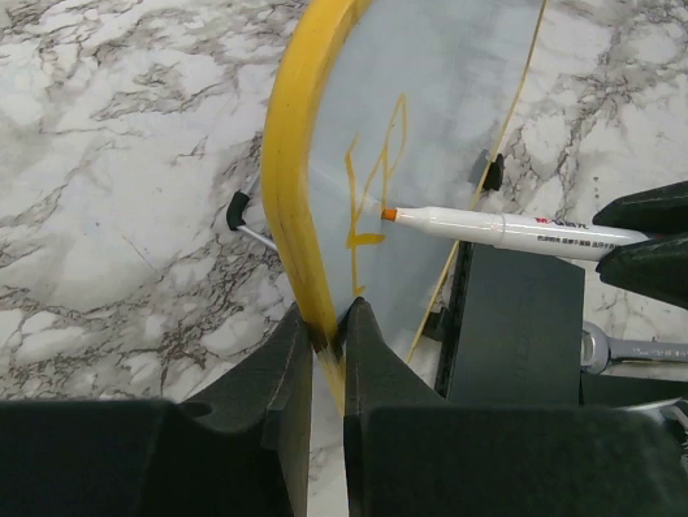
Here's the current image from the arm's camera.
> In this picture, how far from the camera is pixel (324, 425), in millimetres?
321 millimeters
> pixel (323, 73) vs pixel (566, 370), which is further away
pixel (566, 370)
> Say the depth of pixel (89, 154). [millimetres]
328 millimeters
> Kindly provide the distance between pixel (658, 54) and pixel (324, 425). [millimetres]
567 millimeters
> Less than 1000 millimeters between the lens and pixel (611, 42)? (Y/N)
Y
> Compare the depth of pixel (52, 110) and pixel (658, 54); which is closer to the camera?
pixel (52, 110)
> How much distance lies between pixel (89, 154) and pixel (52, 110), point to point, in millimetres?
38 millimeters
